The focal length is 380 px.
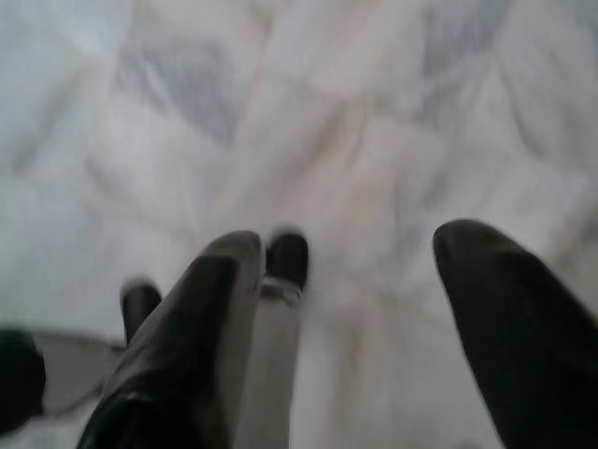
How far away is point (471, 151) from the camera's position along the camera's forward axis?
0.630 metres

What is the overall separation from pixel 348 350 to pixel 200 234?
0.328 m

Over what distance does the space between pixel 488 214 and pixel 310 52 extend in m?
0.403

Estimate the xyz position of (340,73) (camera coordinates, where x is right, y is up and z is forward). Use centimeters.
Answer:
(7.3, 24.1, 63.4)

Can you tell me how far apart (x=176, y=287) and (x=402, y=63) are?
0.653 meters

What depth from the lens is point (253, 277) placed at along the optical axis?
0.086m

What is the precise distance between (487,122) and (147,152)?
0.585m

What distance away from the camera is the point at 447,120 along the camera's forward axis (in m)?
0.630

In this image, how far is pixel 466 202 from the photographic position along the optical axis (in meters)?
0.632

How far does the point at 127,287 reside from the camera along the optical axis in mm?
694

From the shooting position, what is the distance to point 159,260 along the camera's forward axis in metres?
0.674

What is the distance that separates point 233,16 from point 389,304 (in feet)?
1.821

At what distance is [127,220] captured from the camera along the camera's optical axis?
26.63 inches

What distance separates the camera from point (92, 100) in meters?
0.674

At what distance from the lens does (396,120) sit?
2.081ft

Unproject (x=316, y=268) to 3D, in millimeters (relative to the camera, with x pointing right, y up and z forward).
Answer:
(33, -88, 652)

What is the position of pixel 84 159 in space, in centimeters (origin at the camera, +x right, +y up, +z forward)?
(-38.3, 10.4, 68.0)

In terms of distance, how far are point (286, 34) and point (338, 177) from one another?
10.06 inches
